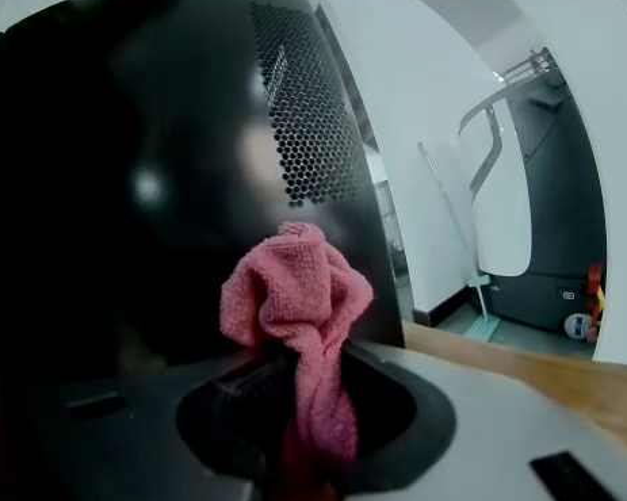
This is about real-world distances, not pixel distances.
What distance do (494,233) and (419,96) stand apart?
99.7 cm

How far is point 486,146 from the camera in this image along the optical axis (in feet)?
2.35

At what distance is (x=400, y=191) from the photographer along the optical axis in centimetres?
100.5

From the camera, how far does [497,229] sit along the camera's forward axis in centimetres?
76.6

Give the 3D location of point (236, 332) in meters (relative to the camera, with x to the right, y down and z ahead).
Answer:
(-0.039, 0.042, 0.097)

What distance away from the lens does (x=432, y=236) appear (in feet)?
3.38

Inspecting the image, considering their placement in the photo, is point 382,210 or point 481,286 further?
point 382,210

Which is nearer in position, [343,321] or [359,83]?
[343,321]

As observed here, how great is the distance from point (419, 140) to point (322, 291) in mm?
1299

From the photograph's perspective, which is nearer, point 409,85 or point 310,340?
point 310,340

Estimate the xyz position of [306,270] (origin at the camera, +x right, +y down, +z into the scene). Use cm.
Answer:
(-0.3, 1.0, 9.8)

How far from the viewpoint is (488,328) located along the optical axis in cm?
77.9

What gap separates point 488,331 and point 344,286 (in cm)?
112.1

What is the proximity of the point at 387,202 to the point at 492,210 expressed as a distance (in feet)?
5.04

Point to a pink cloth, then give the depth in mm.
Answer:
(294, 286), 97 mm

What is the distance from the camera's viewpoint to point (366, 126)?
248.1cm

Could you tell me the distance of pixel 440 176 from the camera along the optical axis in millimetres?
1038

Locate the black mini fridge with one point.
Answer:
(144, 168)

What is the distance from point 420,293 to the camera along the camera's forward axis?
41.18 inches
